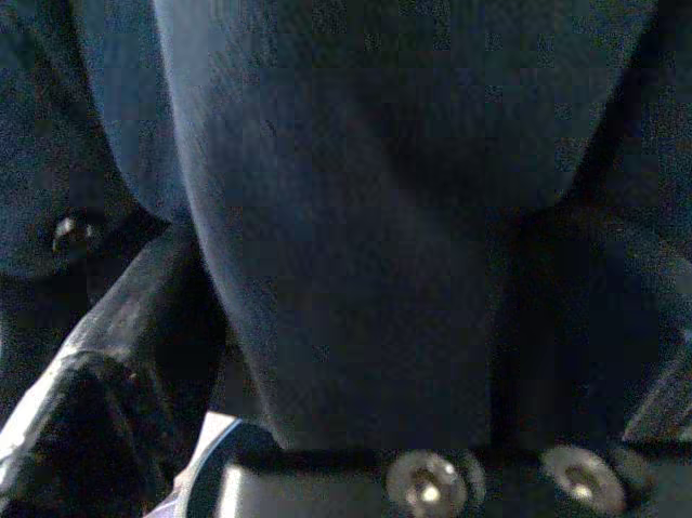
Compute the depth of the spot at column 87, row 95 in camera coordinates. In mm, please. around 69 millimetres
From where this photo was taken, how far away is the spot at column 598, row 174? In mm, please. around 77 millimetres
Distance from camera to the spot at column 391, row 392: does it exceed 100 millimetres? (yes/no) no
